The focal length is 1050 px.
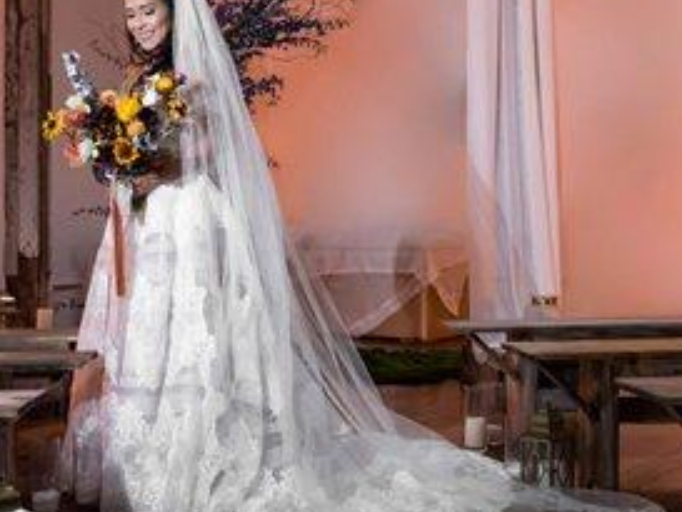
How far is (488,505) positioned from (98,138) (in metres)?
1.63

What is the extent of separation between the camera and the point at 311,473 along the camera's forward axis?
3.07m

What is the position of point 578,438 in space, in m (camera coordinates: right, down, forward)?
(0.79, 0.61, 3.54)

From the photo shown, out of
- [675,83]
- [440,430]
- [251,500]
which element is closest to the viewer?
[251,500]

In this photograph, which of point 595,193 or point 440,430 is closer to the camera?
point 440,430

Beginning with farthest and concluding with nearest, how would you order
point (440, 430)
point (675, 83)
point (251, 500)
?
point (675, 83), point (440, 430), point (251, 500)

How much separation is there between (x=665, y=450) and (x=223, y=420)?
193 cm

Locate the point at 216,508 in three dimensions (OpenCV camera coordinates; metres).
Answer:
(-0.35, 0.70, 2.92)

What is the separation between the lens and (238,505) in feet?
9.64

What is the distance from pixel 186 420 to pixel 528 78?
2.61 metres

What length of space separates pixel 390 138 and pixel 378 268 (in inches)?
42.7

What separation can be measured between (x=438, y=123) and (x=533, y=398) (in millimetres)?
3732

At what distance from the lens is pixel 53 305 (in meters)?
5.81

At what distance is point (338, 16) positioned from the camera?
22.5ft

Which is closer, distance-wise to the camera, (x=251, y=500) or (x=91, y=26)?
(x=251, y=500)

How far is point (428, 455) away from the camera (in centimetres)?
333

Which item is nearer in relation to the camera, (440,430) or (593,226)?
(440,430)

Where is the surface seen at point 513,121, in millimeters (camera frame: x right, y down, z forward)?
(809, -634, 5002)

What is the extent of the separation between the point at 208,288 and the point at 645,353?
4.42 ft

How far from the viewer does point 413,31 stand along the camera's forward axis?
272 inches

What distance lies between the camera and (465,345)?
485cm

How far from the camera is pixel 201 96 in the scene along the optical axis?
3371mm

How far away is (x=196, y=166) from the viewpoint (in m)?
3.40
